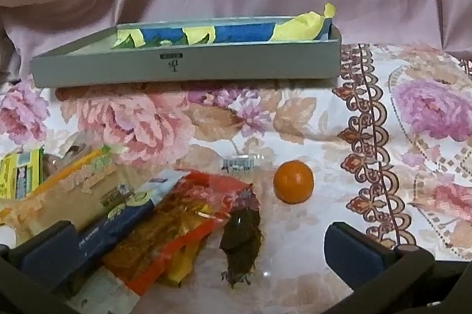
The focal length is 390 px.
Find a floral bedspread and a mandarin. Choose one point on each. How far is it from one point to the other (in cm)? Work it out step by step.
Floral bedspread: pixel (437, 152), depth ≈ 32.0 cm
Mandarin: pixel (293, 182), depth ≈ 31.4 cm
Difference in the image plane ≈ 15.1 cm
Depth difference = 32.0 - 31.4 = 0.6 cm
Total distance = sqrt(difference in the image plane^2 + depth difference^2) = sqrt(15.1^2 + 0.6^2) = 15.1 cm
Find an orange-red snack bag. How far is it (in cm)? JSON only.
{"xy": [197, 206], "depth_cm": 29.1}
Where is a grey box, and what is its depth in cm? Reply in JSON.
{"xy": [88, 60], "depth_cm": 39.6}
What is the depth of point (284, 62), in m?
0.352
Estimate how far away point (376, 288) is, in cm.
6.8
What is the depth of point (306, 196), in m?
0.315
